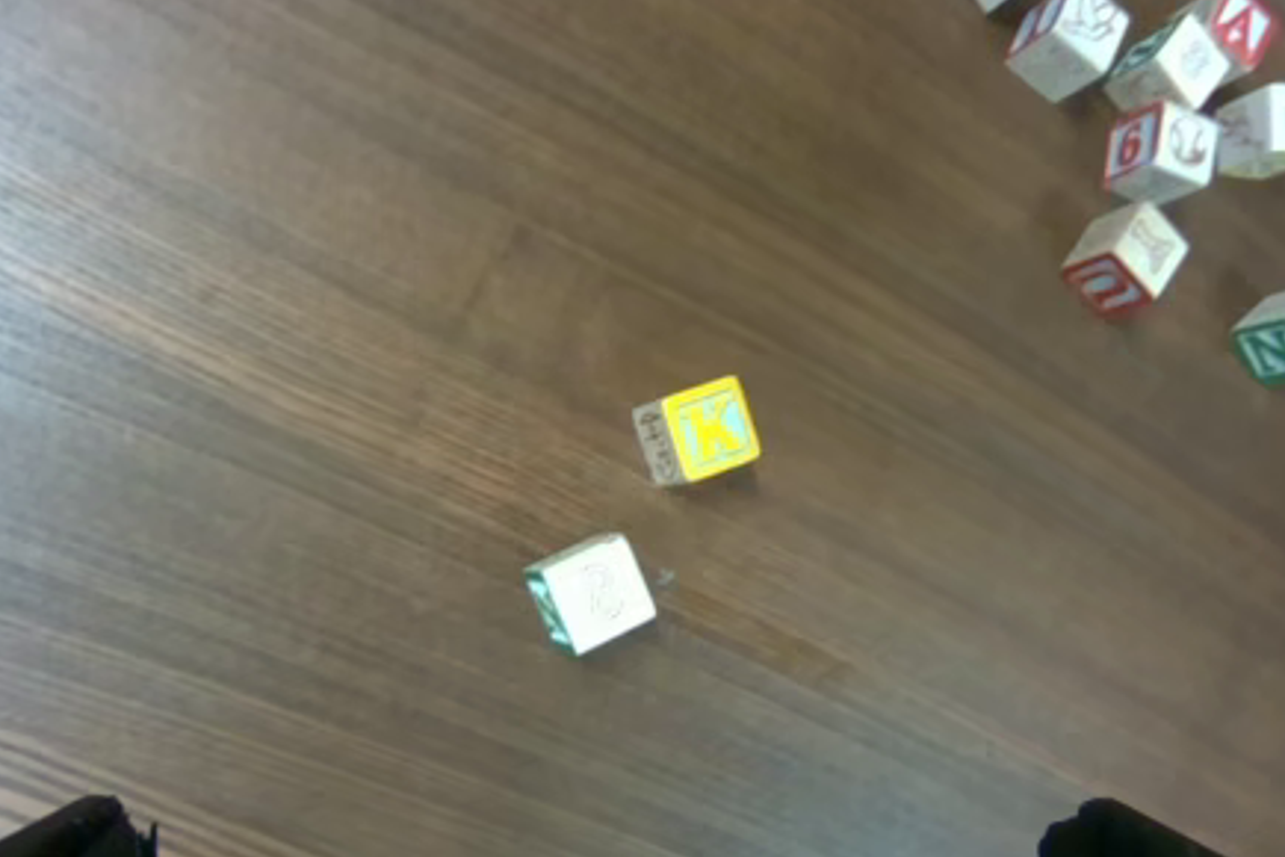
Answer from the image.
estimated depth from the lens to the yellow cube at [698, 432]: 32.2 cm
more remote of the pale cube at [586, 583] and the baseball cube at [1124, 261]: the baseball cube
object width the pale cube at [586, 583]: 3.4 cm
